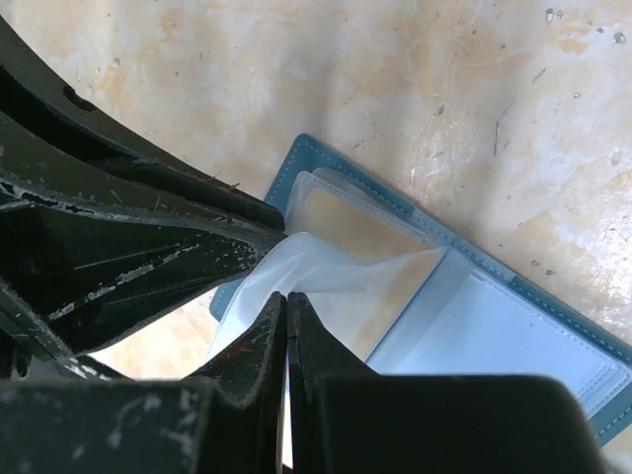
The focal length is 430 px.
1. Measured from the camera, is the spot at pixel (257,324) farther than the spot at pixel (337,44)? (yes/no)
No.
2. Could you check if the spot at pixel (7,196) is closer to the camera than 19 cm? (yes/no)
Yes.
3. distance camera the spot at pixel (354,218)
Use centimeters. Answer in a sentence.
The camera is 16.7 cm from the spot at pixel (354,218).
4. Work out how far the spot at pixel (389,215) is from the camera's viewpoint. Use centimeters. Tell me briefly.
16.5 cm.
5. Please report the distance between the lens and the spot at pixel (48,217). Use centimeters. Tell me briefly.
11.0 cm, roughly.
6. How far is the spot at pixel (173,68) from me, looking through this camera? Use centimeters. Tell me briefly.
Looks like 20.2 cm.
